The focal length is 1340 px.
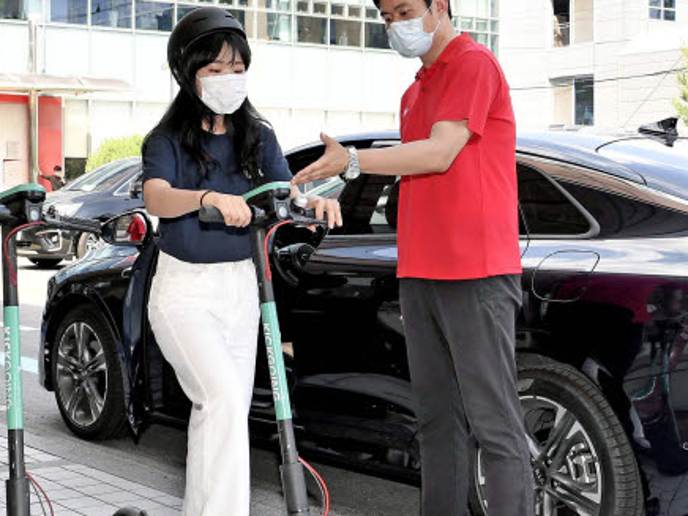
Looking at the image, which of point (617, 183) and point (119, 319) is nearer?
point (617, 183)

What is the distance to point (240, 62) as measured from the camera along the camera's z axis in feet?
13.3

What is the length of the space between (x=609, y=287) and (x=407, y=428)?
1015mm

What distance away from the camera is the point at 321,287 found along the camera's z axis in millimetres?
5449

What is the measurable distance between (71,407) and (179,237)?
11.1ft

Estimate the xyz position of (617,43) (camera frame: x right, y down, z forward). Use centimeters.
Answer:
(1197, -943, 5944)

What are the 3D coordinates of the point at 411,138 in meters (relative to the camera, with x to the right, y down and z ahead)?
(0.23, -0.42, 4.67)

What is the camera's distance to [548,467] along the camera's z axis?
4.65 m

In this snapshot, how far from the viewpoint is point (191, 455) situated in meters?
4.12

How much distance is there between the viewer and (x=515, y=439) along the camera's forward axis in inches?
171

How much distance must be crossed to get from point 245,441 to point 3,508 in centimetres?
197

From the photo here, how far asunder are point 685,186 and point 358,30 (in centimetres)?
3338

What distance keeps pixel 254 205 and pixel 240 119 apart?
1.71ft

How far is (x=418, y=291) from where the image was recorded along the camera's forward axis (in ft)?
14.9

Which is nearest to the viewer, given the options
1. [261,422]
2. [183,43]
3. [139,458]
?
[183,43]

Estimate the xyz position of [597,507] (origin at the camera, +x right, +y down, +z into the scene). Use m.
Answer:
(0.83, 0.82, 4.50)

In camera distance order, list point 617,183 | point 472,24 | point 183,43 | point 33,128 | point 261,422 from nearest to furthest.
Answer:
point 183,43
point 617,183
point 261,422
point 33,128
point 472,24

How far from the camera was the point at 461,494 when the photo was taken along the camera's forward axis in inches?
184

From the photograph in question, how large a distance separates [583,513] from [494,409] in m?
0.53

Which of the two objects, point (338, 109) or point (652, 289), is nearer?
point (652, 289)

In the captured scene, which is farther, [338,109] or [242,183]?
[338,109]

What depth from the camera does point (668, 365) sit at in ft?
14.1

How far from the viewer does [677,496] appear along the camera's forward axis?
4287 millimetres
